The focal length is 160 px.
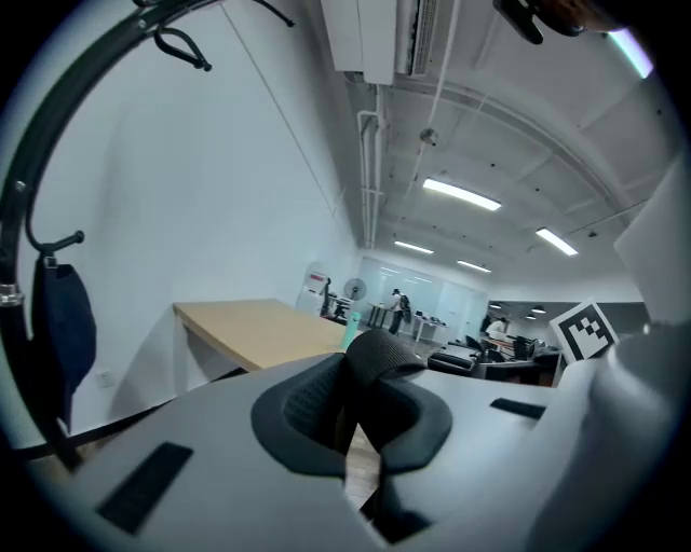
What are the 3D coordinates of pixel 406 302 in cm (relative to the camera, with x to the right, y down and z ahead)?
(220.6, 99.8, 579.2)

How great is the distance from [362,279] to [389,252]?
4.874ft

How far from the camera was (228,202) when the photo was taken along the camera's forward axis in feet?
2.748

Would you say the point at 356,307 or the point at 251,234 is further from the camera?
the point at 356,307

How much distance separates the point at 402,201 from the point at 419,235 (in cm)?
195.8

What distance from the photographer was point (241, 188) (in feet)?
2.926

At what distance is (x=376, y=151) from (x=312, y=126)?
90.0cm

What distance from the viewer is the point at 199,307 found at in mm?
758

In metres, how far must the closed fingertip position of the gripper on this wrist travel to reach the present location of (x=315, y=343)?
0.952

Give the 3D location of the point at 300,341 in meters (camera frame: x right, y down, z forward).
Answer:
(-0.278, 0.398, 0.926)

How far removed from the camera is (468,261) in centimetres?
576.5

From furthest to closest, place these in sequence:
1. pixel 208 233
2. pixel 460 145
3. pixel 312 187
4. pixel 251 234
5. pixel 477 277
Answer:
1. pixel 477 277
2. pixel 460 145
3. pixel 312 187
4. pixel 251 234
5. pixel 208 233

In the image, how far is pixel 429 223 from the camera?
5384 millimetres

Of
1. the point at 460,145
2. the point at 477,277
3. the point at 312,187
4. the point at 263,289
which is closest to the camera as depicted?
the point at 263,289

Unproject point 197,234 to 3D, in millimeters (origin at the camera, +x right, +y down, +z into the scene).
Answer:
(-828, -228, 703)

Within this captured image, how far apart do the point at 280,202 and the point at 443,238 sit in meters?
6.440

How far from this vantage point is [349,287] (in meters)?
6.284

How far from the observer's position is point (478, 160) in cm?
218.0

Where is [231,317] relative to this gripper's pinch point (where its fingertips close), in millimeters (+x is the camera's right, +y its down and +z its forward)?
(-706, 202, 745)

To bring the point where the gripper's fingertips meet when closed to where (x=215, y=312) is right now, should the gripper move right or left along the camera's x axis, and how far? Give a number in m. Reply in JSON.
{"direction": "left", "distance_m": 0.799}

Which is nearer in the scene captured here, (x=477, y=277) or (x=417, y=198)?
(x=417, y=198)

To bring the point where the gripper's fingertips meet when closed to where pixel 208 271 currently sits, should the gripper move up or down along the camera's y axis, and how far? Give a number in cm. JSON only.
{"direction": "up", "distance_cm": 8.1}

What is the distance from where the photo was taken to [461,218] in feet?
14.006

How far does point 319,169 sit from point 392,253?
486.6cm

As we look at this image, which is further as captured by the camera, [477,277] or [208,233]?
[477,277]

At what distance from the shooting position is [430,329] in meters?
5.912

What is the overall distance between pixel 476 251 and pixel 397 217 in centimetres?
361.9
